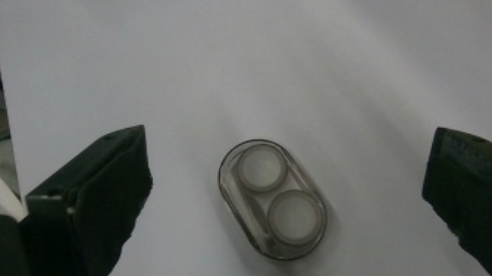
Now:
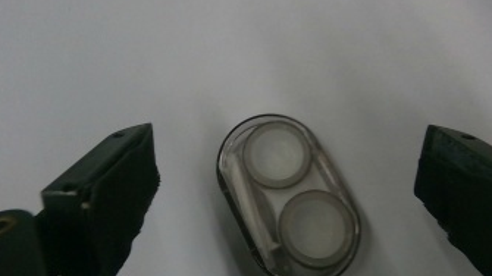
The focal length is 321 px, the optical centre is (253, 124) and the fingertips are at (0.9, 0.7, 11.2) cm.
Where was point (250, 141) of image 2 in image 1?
[241, 160]
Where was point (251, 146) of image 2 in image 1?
[243, 163]
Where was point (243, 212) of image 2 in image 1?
[240, 212]
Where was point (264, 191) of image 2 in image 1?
[255, 197]
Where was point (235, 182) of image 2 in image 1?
[233, 192]
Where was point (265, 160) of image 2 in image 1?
[253, 173]
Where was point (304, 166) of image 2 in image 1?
[282, 174]
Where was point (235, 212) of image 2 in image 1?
[235, 212]
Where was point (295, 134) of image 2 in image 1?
[274, 152]
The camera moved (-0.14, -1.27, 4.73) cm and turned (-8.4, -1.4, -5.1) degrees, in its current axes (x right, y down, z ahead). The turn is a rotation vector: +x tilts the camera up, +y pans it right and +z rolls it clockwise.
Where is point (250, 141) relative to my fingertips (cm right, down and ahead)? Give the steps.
In image 1: (241, 160)
Lens distortion: small
With the camera's turn undone = (241, 160) rotated by (8.4, 1.4, 5.1) degrees = (248, 112)
Disparity in y = 112 - 141 = -29 px
Pixels from centre = 112 - 124 = -12 px
Depth = (focal length × move down - pixels from centre × move ahead) / disparity = (321 × (-1.27) - (-12) × 4.73) / (-29) = (-407.67 - (-56.76)) / (-29) = -350.91 / (-29) = 12.1 cm
Right of the camera = (x - centre x) × depth / focal length = (250 - 253) × 12.1 / 321 = -0.1 cm
Down from the camera = (y - centre y) × depth / focal length = (141 - 124) × 12.1 / 321 = 0.6 cm
Offset = (right, down, depth) - fingertips = (-0.1, 0.6, 12.1) - (0.9, 0.7, 11.2) = (-1.0, -0.1, 0.9) cm
Between the fingers? maybe
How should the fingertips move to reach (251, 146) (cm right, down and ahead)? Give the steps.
In image 1: (243, 163)
Lens distortion: small
With the camera's turn undone = (243, 163) rotated by (8.4, 1.4, 5.1) degrees = (250, 115)
Disparity in y = 115 - 146 = -31 px
Pixels from centre = 115 - 124 = -9 px
Depth = (focal length × move down - pixels from centre × move ahead) / disparity = (321 × (-1.27) - (-9) × 4.73) / (-31) = (-407.67 - (-42.57)) / (-31) = -365.1 / (-31) = 11.8 cm
Right of the camera = (x - centre x) × depth / focal length = (251 - 253) × 11.8 / 321 = -0.1 cm
Down from the camera = (y - centre y) × depth / focal length = (146 - 124) × 11.8 / 321 = 0.8 cm
Offset = (right, down, depth) - fingertips = (-0.1, 0.8, 11.8) - (0.9, 0.7, 11.2) = (-1.0, 0.1, 0.6) cm
Between the fingers? yes
